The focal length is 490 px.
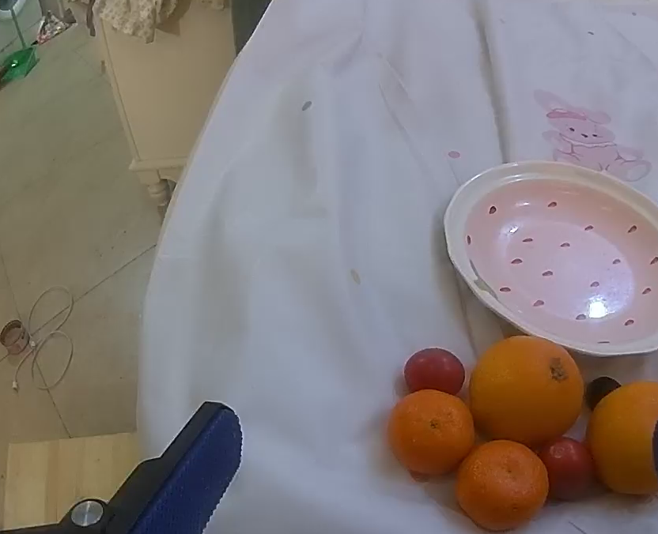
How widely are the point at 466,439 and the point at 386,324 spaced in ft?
0.30

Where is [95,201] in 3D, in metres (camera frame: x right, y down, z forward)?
(-0.643, -0.170, 1.207)

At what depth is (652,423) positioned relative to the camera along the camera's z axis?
0.20m

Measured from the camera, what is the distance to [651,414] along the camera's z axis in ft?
0.65

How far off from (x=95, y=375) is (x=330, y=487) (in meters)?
0.81

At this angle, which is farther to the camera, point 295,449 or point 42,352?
point 42,352

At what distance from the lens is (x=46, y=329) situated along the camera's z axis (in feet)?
3.14

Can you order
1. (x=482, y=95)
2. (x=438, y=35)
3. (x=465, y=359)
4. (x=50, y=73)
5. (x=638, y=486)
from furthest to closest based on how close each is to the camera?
(x=50, y=73), (x=438, y=35), (x=482, y=95), (x=465, y=359), (x=638, y=486)

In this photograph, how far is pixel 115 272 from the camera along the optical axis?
40.78 inches

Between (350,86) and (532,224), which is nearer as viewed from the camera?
(532,224)

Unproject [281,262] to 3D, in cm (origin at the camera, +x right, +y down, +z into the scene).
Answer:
(-3.0, -0.3, 30.8)

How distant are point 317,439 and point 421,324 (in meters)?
0.10

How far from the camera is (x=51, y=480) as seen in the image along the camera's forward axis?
574 mm

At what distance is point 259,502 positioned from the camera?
0.711ft

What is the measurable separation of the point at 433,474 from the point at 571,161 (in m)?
0.33

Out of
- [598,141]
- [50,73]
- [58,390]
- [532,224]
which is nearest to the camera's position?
[532,224]

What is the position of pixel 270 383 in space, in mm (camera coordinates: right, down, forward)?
(-33, 62, 259)

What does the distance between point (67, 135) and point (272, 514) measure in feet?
5.37

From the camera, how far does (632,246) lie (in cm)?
33.8

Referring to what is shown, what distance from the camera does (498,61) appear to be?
1.685 ft

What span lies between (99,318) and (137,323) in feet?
0.35

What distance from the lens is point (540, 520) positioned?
0.20 m

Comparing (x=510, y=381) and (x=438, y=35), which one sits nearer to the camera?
(x=510, y=381)
